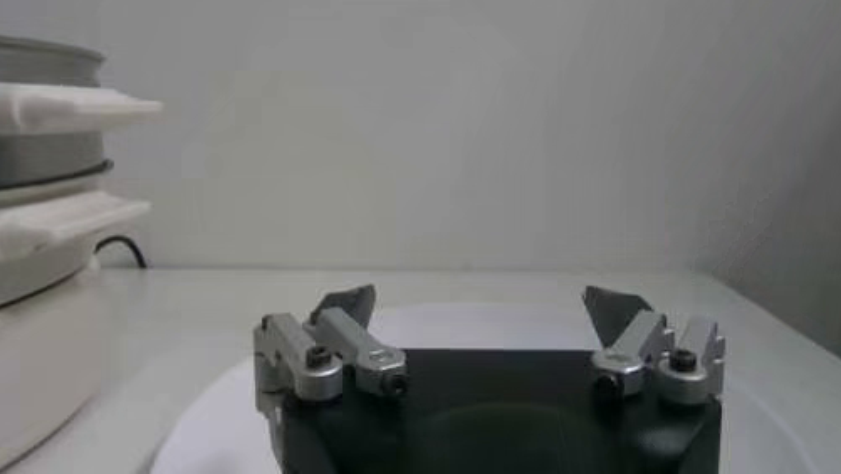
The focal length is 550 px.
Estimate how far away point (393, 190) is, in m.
0.628
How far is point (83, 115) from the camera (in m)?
0.264
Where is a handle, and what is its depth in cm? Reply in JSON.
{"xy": [15, 108], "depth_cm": 24.7}
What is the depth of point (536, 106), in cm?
61.8
